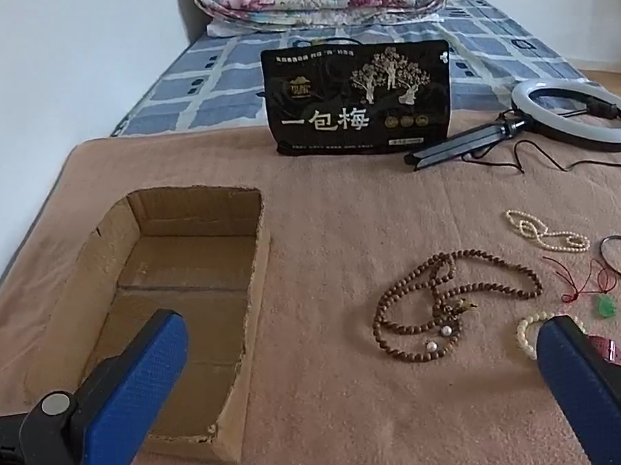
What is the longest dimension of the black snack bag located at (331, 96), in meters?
Around 0.236 meters

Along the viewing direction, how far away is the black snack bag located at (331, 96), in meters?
Around 0.525 meters

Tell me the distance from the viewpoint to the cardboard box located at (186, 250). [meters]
Around 0.421 meters

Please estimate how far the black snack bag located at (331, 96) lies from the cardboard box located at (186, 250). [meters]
Around 0.258 meters

